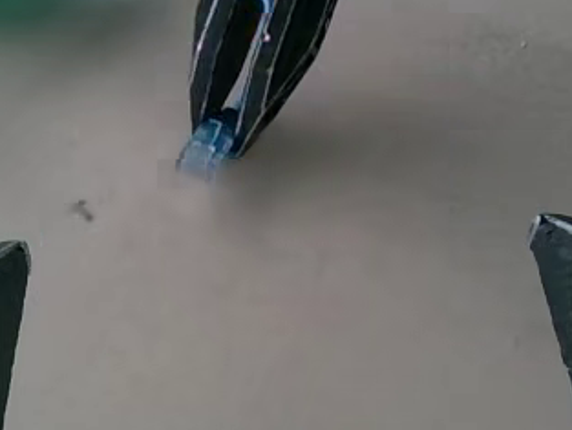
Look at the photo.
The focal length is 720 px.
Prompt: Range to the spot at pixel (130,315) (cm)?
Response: 17.8 cm.

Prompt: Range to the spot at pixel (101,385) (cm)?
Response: 16.2 cm.

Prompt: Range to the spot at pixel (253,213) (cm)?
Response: 21.2 cm.

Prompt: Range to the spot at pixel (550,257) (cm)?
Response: 10.2 cm.

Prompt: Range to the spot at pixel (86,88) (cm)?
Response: 24.3 cm.

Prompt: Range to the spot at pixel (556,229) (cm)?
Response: 10.0 cm.

